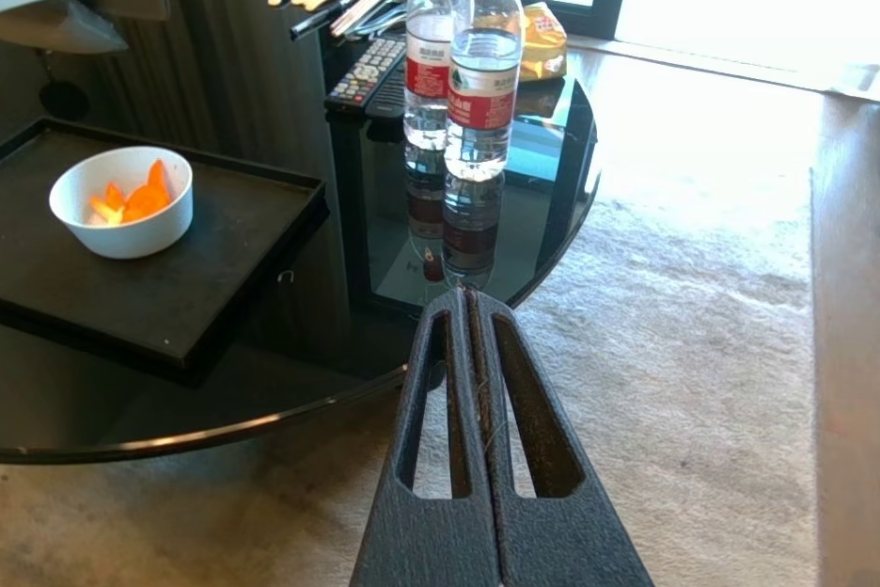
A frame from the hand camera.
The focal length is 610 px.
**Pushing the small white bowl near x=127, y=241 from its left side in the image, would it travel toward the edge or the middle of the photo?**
the middle

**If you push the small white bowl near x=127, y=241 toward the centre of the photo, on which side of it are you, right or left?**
left

